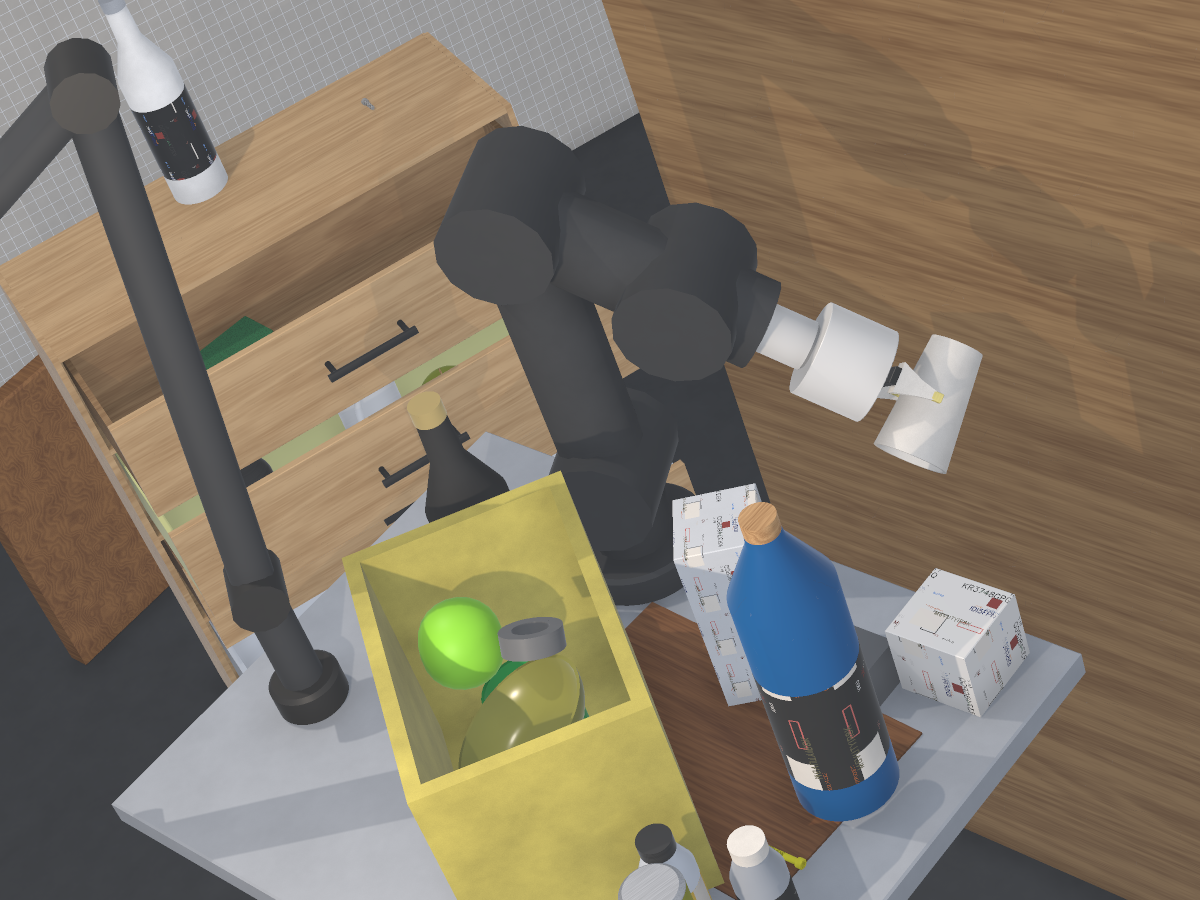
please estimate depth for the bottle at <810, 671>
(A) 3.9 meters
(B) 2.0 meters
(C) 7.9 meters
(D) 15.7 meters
(B) 2.0 meters
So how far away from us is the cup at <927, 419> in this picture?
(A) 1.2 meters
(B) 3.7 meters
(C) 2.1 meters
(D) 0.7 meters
(C) 2.1 meters
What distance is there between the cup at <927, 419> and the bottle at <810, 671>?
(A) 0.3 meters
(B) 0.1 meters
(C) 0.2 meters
(A) 0.3 meters
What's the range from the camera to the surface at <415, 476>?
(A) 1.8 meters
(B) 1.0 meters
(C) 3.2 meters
(C) 3.2 meters
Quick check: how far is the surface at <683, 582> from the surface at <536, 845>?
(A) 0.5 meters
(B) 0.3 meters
(B) 0.3 meters
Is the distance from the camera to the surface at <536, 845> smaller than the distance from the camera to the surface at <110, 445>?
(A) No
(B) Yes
(B) Yes
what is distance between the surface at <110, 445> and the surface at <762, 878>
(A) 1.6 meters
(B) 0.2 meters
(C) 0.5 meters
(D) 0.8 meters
(A) 1.6 meters
